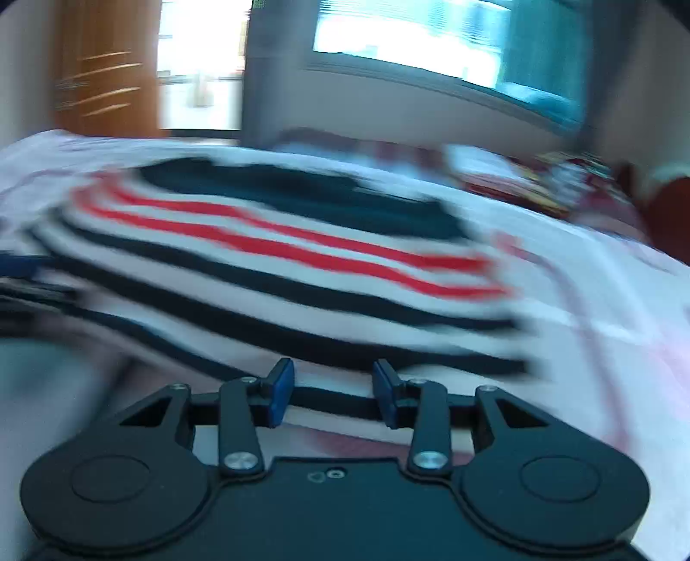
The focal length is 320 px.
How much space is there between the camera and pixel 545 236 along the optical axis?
369 millimetres

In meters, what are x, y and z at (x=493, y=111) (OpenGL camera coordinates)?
(0.888, 1.093, -1.511)

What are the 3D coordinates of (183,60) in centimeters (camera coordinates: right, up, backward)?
(-187.7, 278.9, -267.1)

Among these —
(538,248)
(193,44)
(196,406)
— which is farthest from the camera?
(193,44)

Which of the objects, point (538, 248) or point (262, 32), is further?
point (262, 32)

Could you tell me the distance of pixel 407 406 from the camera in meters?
0.093

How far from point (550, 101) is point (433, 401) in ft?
7.774

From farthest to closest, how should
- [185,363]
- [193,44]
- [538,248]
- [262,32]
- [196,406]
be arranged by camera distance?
[193,44], [262,32], [538,248], [185,363], [196,406]

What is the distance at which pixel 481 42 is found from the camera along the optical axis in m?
1.333

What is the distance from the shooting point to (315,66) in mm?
1502

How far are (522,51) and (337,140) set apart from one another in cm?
142.3

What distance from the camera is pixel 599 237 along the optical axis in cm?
42.6

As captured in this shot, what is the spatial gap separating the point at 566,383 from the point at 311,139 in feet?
5.587

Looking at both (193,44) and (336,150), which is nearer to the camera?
(336,150)

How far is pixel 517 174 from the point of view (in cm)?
118.9

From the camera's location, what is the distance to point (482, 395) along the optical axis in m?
0.084

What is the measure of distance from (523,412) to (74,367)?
0.773ft

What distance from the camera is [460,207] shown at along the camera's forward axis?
382mm

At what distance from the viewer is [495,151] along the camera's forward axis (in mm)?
1639

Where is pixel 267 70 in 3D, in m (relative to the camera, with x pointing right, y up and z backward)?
(-0.419, 1.266, -1.432)

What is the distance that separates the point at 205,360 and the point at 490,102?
2.006 m

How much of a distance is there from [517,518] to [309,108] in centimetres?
199.4

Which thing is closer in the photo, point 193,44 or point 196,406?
point 196,406
